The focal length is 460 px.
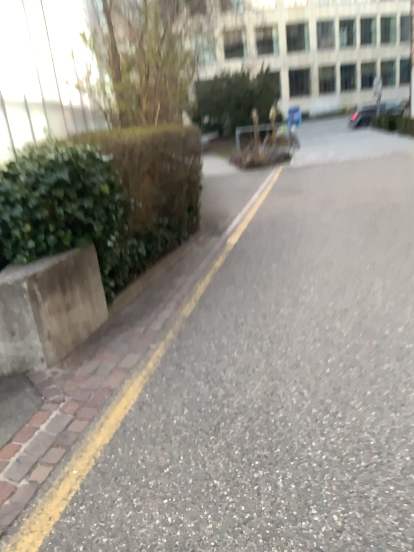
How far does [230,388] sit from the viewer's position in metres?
2.60

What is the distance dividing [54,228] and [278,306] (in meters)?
1.76

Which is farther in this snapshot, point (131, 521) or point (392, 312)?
point (392, 312)

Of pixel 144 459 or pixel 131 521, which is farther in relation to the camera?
pixel 144 459

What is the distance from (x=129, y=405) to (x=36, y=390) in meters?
0.64

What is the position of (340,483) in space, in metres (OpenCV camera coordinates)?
(0.53, 0.84, 1.83)

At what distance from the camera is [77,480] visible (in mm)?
2051

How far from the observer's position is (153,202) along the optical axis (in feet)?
15.6

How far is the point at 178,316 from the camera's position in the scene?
12.1 ft

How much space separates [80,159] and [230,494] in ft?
8.45

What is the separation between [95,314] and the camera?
3.60 metres

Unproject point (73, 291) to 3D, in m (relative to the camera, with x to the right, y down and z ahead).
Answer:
(-0.96, 0.15, 3.36)

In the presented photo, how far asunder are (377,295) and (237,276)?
53.3 inches

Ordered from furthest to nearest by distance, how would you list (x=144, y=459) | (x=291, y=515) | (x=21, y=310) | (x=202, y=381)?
(x=21, y=310)
(x=202, y=381)
(x=144, y=459)
(x=291, y=515)

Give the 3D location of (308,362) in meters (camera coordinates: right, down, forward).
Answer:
(0.60, 0.54, 2.72)

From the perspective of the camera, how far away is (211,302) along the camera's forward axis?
3.89 meters

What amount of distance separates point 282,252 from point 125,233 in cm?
170

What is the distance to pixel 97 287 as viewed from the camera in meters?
3.61

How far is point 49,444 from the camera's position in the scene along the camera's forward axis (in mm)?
2311

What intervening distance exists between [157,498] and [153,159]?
3.36 m

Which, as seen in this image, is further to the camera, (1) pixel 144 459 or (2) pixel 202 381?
(2) pixel 202 381

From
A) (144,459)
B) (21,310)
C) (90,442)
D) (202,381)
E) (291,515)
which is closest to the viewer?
(291,515)

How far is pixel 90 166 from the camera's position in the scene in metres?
3.53
